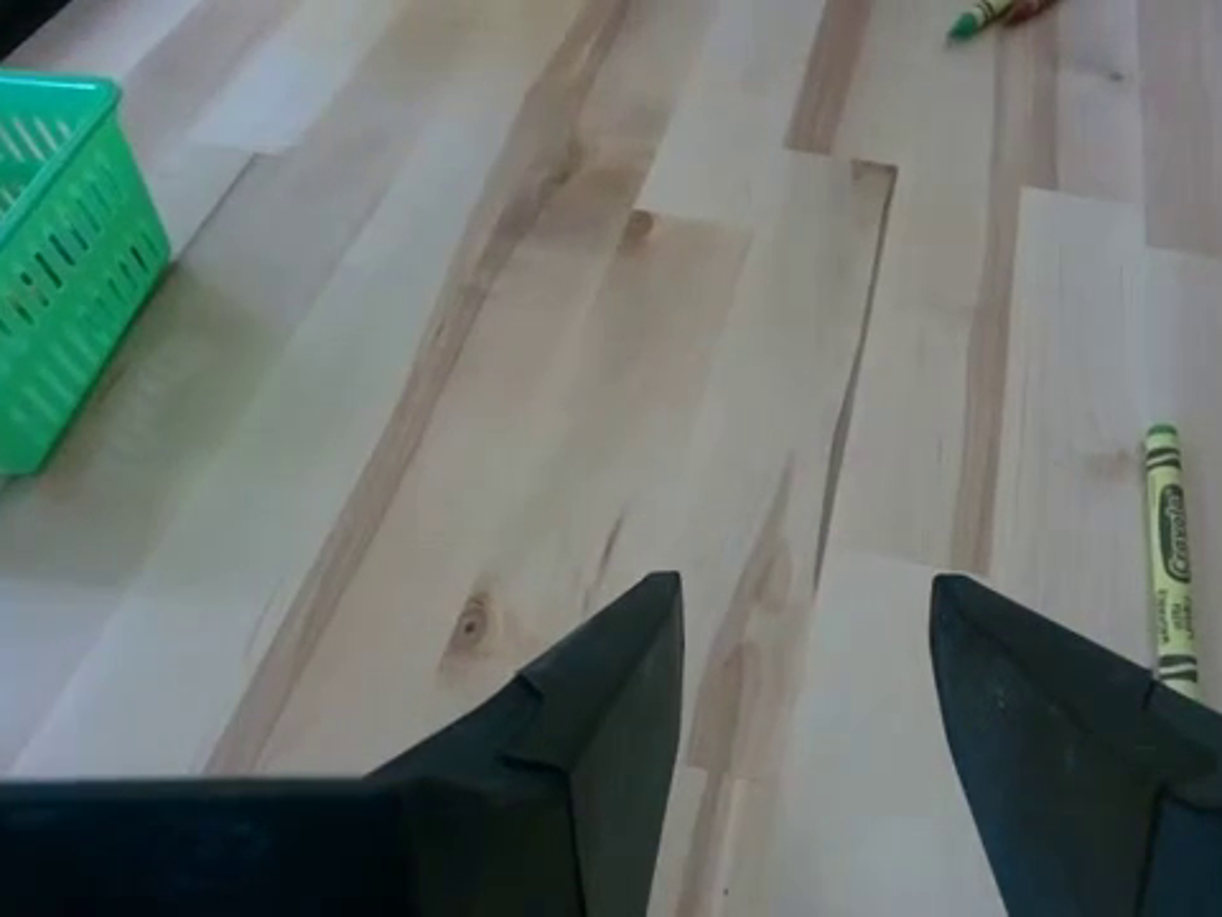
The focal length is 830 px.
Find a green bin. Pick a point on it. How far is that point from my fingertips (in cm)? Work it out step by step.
Where the fingertips would meet: at (812, 610), depth ≈ 11.0 cm
Green bin: at (19, 115), depth ≈ 23.9 cm
Ahead = object depth − fingertip depth = 23.9 − 11.0 = 12.9 cm
Right of the fingertips ≈ -22.0 cm
Down from the fingertips ≈ -12.2 cm
Total distance = √(ahead² + right² + down²) = √(12.9² + (-22.0)² + (-12.2)²) = 28.3 cm
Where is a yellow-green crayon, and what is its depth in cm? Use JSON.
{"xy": [1167, 495], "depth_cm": 22.3}
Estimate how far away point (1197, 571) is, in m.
0.22
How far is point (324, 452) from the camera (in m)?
0.24
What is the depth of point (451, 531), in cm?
22.3
